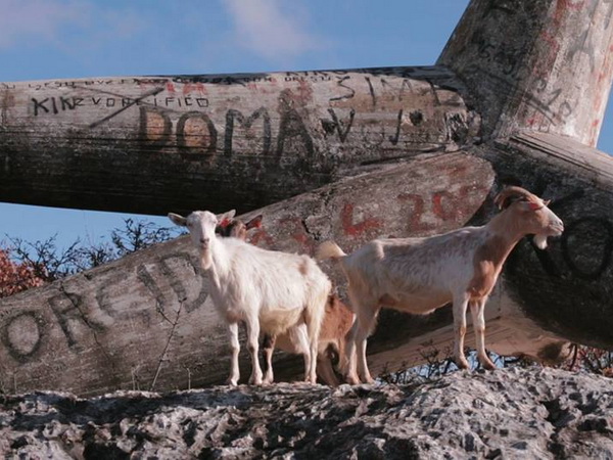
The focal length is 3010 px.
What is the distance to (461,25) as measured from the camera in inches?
1139

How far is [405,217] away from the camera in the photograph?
24.2 meters

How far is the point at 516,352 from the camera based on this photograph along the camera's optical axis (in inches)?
1046

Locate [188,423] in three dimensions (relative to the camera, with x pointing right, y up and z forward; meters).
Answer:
(-0.56, -0.92, 14.25)

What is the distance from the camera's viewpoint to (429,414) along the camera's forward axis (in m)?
13.4

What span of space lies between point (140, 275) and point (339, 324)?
224 cm

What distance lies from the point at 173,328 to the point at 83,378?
214 cm

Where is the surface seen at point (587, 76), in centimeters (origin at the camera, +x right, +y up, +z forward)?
(262, 143, 2803)

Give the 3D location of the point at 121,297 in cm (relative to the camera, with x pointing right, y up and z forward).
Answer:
(-140, -51, 2267)

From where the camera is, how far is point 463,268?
1747 centimetres

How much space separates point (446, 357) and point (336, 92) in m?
2.58

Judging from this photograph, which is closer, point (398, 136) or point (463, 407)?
point (463, 407)

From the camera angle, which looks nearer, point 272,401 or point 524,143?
point 272,401

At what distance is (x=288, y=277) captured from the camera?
18.3 m

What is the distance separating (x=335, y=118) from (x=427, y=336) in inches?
115

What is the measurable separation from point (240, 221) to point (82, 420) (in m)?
7.64

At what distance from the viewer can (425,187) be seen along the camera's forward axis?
24.8 metres

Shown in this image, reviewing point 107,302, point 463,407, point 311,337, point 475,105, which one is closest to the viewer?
point 463,407

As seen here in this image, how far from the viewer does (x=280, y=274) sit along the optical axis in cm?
1825

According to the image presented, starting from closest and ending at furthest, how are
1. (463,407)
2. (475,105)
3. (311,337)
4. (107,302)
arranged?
1. (463,407)
2. (311,337)
3. (107,302)
4. (475,105)

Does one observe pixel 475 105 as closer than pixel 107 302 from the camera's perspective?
No

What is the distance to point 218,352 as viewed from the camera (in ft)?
75.0

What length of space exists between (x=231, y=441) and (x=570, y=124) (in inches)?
567
